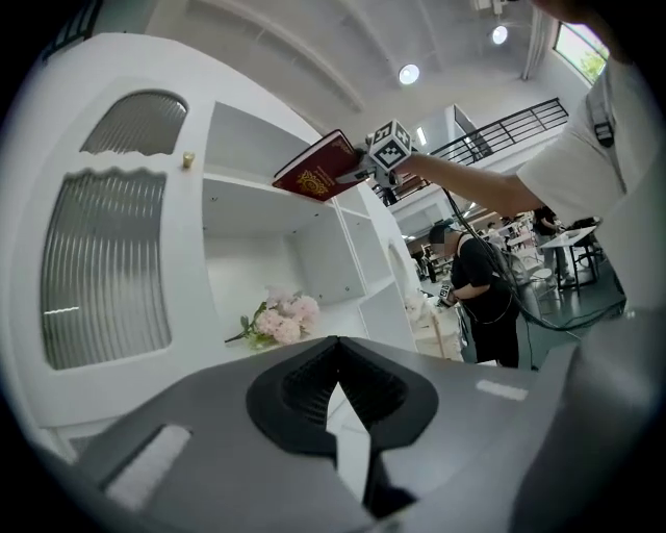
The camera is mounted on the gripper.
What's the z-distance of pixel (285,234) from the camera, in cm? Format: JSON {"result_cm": 58.0}
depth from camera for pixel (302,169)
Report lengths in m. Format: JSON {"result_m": 0.344}
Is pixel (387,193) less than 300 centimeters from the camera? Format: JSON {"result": false}
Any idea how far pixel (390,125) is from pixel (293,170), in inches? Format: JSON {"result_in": 9.4}
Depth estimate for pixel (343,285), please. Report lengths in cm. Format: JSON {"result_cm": 51.5}
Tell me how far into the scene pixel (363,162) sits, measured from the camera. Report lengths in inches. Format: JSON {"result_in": 12.9}
